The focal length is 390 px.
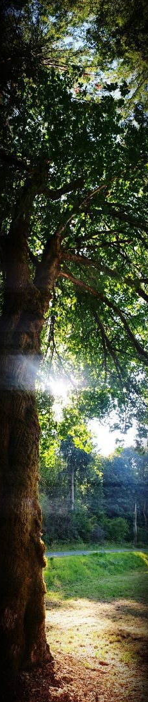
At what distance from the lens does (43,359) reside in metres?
9.77

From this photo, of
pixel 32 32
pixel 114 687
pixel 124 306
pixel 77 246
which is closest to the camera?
pixel 114 687

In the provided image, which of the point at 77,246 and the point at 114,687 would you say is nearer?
the point at 114,687

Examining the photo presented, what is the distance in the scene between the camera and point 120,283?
8.58m

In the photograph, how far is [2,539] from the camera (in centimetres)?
435

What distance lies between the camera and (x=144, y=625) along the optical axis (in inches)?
320

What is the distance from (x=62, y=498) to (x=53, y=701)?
112ft

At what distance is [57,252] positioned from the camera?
6849mm

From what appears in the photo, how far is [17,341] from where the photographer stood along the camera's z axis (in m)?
5.56

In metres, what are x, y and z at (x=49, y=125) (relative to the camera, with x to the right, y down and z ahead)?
(-0.34, -3.15, 5.34)

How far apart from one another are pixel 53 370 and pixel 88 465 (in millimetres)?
32184

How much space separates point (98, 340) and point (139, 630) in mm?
6013

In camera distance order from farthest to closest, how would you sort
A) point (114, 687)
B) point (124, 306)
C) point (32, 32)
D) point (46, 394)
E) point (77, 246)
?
point (46, 394)
point (124, 306)
point (77, 246)
point (32, 32)
point (114, 687)

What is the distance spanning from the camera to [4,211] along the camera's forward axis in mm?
6149

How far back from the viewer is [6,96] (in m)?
5.81

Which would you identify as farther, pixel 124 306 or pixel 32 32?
pixel 124 306

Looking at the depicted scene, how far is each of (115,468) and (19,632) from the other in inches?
1832

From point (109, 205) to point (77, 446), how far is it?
22.8 ft

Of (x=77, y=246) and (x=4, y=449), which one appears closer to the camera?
(x=4, y=449)

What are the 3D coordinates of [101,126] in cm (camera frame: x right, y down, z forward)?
(35, -287, 490)

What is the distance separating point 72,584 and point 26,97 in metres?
16.5

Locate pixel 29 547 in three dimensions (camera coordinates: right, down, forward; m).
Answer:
(-0.53, 2.35, 4.71)

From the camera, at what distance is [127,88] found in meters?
5.52
